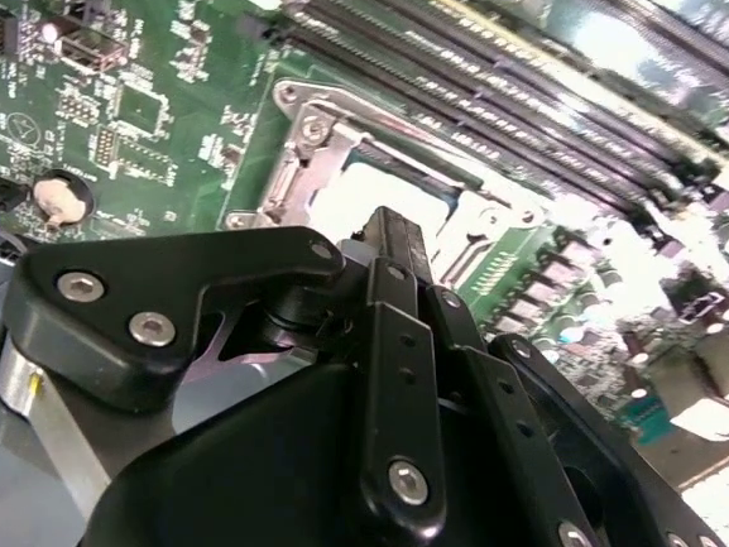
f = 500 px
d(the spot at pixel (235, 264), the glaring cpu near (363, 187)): 8.7 centimeters
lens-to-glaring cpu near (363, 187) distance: 17.5 centimeters
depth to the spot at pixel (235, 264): 9.6 centimeters
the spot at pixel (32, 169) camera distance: 19.2 centimeters
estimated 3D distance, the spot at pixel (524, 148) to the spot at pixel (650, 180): 4.3 centimeters
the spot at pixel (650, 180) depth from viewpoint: 16.8 centimeters
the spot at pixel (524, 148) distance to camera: 16.6 centimeters
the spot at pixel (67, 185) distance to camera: 18.8 centimeters
